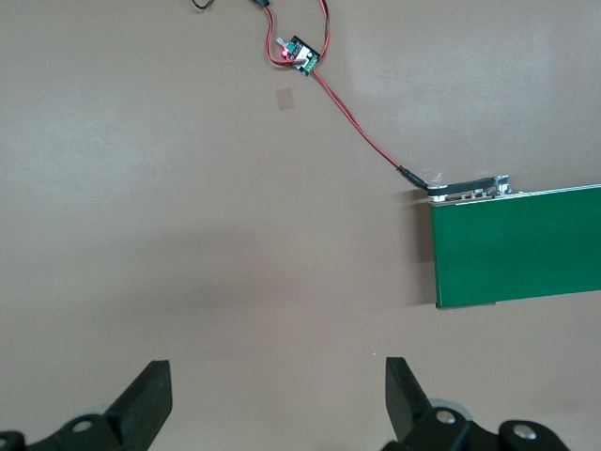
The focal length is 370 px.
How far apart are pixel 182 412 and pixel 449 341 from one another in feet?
1.593

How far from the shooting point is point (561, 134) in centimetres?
53.5

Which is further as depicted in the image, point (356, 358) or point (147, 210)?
point (356, 358)

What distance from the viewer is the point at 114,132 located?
0.558 metres

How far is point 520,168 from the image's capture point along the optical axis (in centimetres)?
54.7

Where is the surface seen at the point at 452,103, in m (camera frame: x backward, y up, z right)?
(-0.533, 0.185, 0.219)

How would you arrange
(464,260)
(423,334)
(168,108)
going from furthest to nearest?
(423,334) → (168,108) → (464,260)

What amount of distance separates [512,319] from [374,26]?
0.507 meters

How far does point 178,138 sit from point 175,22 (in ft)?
0.540

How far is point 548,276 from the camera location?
19.87 inches

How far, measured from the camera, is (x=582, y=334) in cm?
59.5

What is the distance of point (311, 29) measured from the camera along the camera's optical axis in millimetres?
518

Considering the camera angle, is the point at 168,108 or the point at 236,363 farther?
the point at 236,363

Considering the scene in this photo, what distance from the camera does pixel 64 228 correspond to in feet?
1.941

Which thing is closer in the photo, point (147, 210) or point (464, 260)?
point (464, 260)

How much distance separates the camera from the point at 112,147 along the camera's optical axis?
562 millimetres

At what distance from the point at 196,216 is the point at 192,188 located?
0.045 metres

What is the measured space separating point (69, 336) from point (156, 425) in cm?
62.1

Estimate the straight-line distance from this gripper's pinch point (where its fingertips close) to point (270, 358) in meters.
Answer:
0.489

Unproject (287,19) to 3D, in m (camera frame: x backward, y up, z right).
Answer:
(-0.517, 0.301, -0.022)

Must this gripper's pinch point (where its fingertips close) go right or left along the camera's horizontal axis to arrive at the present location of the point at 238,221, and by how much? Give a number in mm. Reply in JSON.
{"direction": "left", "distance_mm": 92}

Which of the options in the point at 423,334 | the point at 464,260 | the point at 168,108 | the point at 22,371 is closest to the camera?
the point at 464,260

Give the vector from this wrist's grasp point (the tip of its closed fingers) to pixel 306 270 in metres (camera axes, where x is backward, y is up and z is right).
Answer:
(-0.427, -0.003, 0.015)

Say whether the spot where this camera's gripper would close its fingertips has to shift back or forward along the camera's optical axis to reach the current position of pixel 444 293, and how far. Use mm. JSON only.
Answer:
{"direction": "forward", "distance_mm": 355}

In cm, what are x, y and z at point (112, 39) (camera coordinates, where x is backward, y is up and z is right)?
(-53.0, 27.9, -28.1)

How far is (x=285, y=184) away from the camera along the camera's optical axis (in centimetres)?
56.6

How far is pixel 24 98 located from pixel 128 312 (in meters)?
0.370
